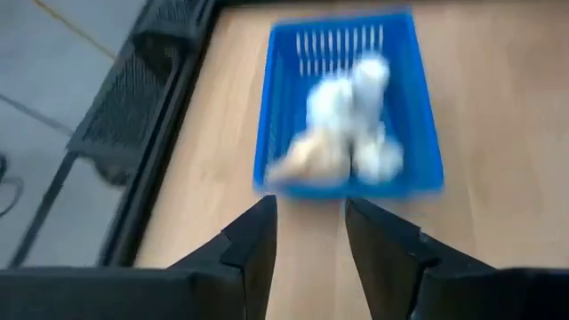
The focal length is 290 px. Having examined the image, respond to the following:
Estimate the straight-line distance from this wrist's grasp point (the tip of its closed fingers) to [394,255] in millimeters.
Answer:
43

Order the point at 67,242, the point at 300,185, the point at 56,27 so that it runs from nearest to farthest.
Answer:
the point at 300,185, the point at 67,242, the point at 56,27

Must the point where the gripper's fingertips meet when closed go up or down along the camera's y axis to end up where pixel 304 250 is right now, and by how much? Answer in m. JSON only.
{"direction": "down", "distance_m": 0.045}

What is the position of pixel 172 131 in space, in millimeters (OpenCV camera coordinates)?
(-110, -30, 275)

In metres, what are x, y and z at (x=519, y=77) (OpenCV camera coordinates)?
(0.198, -0.072, 0.242)

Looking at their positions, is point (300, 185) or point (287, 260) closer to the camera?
point (300, 185)

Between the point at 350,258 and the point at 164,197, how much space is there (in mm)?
163

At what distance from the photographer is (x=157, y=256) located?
22.8 centimetres

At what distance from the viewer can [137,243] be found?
233mm

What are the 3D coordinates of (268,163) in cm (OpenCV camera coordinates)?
(-1.2, 0.0, 19.1)

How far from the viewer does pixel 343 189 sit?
0.173 metres

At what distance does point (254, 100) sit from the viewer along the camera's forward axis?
0.280 meters

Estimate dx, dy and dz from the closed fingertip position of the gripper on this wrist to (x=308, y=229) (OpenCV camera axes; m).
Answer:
(0.006, 0.031, 0.108)

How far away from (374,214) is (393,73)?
19.3cm

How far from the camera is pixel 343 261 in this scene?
203mm

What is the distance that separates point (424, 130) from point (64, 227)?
1.419 m

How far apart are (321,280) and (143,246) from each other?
0.146 metres

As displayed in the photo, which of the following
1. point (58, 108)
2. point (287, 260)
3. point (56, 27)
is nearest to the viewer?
point (287, 260)

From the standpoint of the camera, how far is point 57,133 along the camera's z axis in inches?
55.48

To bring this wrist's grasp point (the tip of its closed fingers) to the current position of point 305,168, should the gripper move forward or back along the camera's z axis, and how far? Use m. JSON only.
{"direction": "forward", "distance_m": 0.075}

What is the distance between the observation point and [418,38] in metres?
0.279

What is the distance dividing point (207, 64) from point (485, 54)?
0.893ft

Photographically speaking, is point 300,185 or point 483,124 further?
point 483,124

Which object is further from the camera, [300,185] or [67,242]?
[67,242]

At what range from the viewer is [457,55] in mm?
262

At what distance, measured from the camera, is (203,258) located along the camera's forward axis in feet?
0.205

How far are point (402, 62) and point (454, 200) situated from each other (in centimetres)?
11.2
